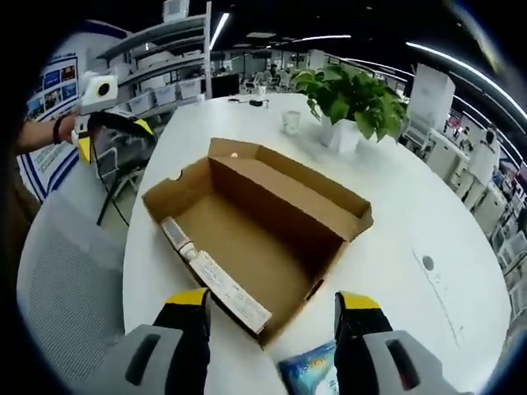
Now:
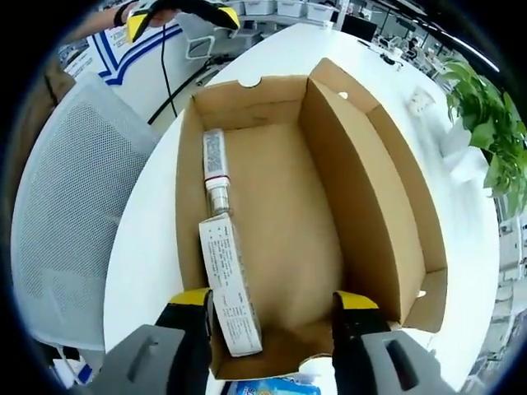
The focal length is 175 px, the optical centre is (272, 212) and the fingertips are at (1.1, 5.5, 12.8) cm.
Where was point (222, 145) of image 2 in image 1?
[177, 225]
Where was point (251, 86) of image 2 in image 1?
[178, 178]
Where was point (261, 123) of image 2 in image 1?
[193, 201]
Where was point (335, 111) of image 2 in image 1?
[234, 168]
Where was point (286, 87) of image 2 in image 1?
[198, 169]
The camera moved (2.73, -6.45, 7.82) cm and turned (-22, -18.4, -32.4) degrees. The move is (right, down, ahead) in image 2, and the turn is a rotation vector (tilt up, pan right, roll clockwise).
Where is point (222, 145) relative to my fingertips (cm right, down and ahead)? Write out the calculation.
Match in image 1: (177, 225)
Lens distortion: too large to triangulate
Estimated depth ≈ 20.3 cm
Right of the camera ≈ -6.3 cm
Down from the camera ≈ -8.5 cm
From the fingertips = (right, down, depth) − fingertips = (-6.3, -8.5, 20.3) − (1.1, 5.5, 12.8) = (-7.4, -14.0, 7.5) cm
Would closing now pinch that exact spot? no
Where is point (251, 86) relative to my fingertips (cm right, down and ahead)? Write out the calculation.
Match in image 1: (178, 178)
Lens distortion: too large to triangulate
Estimated depth ≈ 17.6 cm
Right of the camera ≈ -2.6 cm
Down from the camera ≈ -15.8 cm
From the fingertips = (right, down, depth) − fingertips = (-2.6, -15.8, 17.6) − (1.1, 5.5, 12.8) = (-3.7, -21.3, 4.8) cm
Would closing now pinch that exact spot? no
